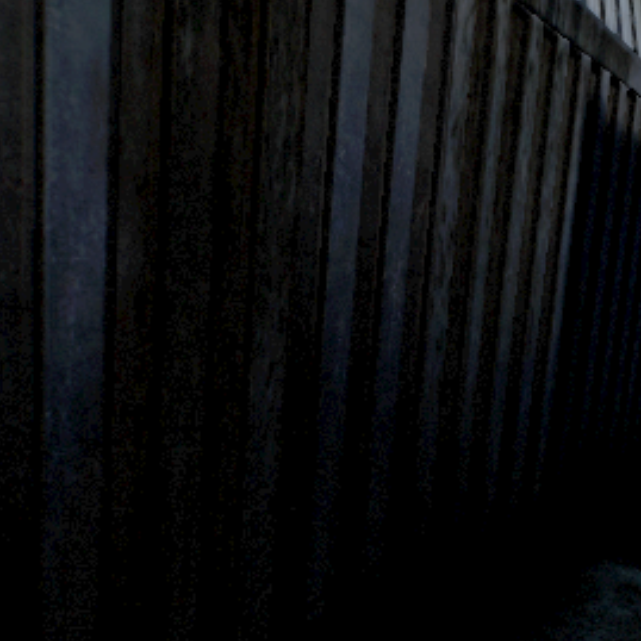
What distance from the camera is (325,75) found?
7.69 feet

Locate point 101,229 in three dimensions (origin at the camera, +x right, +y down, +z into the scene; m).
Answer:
(-0.46, -0.19, 1.83)

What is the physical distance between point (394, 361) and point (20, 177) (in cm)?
142

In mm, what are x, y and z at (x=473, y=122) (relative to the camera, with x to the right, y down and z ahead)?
(618, -775, 3012)

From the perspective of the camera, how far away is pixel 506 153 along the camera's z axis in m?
3.25

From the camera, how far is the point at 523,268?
3514 mm

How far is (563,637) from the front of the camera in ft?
11.3

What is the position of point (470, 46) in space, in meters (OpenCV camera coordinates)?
(0.58, -1.02, 2.90)

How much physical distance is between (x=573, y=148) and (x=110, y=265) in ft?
8.75

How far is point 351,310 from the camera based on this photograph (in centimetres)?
253

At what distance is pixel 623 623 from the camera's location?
11.7 ft

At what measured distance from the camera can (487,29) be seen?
301cm

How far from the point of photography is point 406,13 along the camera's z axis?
2.57m

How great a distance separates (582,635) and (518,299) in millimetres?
1676

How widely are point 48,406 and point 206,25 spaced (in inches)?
38.2

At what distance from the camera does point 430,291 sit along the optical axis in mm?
2879
